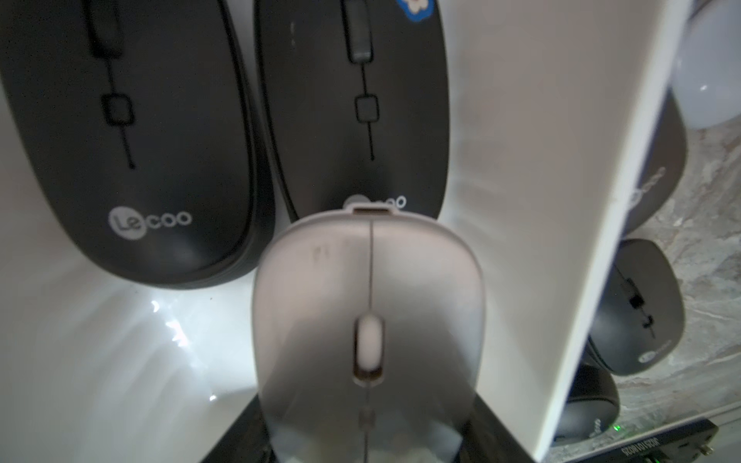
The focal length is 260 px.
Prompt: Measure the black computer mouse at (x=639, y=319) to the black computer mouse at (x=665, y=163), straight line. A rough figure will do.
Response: 9 cm

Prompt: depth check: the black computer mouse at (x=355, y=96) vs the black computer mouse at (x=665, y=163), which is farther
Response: The black computer mouse at (x=665, y=163)

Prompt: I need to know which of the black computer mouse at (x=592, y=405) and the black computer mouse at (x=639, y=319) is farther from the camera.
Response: The black computer mouse at (x=592, y=405)

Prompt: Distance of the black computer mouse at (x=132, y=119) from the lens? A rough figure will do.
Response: 7 cm

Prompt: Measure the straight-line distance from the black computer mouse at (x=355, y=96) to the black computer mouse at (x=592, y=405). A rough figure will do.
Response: 24 cm

